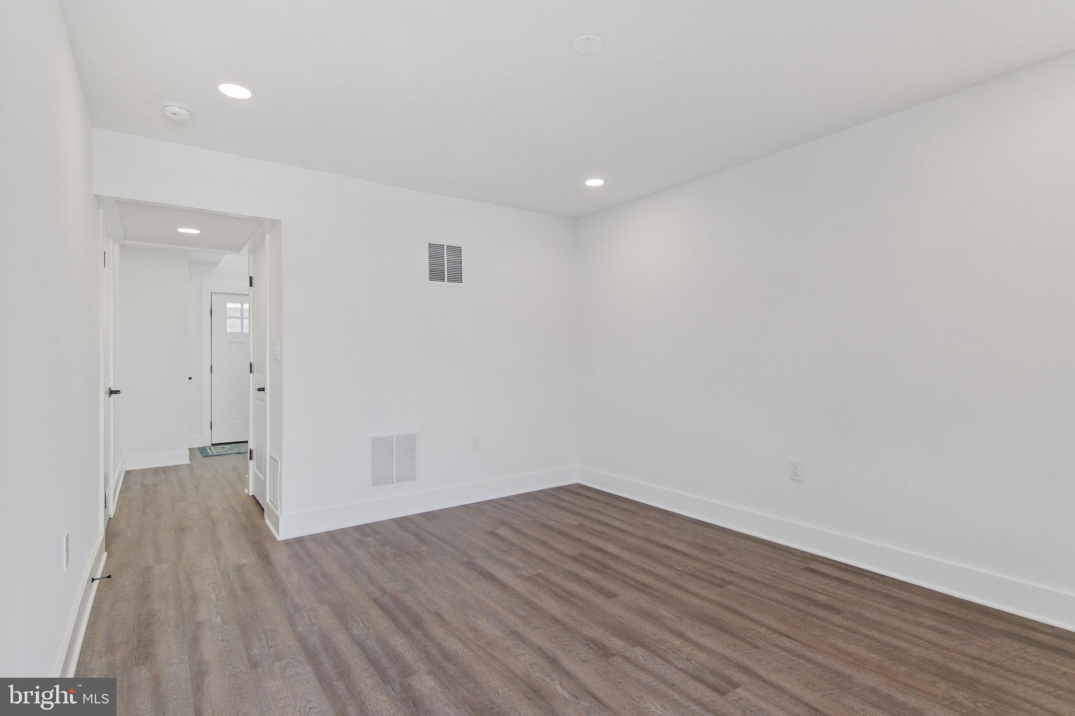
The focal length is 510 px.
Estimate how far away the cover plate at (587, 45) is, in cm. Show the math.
Edge pixels: (571, 45), (603, 45)
True span ≈ 13.3 cm
Span in pixels = 603 - 571 = 32 px
Depth = focal length · true span / span in pixels = 510 · 13.3 / 32 = 212.0 cm
